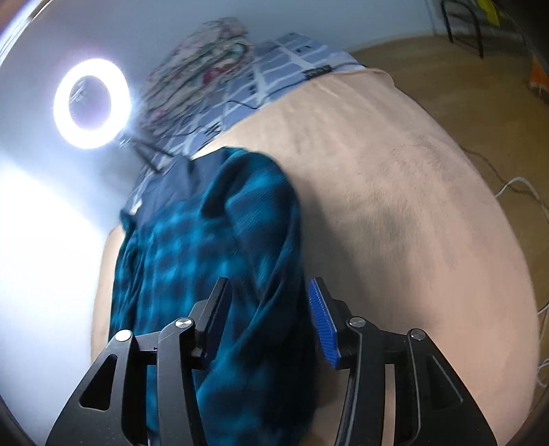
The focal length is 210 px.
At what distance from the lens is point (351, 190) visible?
0.664 ft

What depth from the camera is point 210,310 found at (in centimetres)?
8.6

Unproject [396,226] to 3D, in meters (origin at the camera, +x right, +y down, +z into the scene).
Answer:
(0.115, -0.003, 0.161)

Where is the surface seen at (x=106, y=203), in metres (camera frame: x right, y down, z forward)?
(-0.634, -0.107, 0.673)

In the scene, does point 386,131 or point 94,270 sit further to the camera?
point 94,270

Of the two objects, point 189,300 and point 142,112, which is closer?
point 189,300

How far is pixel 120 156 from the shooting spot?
77.2 centimetres

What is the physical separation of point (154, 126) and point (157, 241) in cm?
84.6

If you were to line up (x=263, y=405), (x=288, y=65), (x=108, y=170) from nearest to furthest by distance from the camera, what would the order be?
(x=263, y=405) < (x=288, y=65) < (x=108, y=170)

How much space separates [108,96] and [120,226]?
41.3 cm

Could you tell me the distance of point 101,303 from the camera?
45.6 centimetres

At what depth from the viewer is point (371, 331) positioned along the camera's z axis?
0.223ft

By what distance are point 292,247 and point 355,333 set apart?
0.353 feet

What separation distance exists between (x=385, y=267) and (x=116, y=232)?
0.744 m

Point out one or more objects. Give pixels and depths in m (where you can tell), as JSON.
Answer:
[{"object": "lit ring light", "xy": [92, 103]}, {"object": "blanket", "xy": [395, 206], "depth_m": 0.169}]

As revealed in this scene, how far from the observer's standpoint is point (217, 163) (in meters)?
0.339

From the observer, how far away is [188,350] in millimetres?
66

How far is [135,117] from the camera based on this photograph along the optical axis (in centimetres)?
80.2
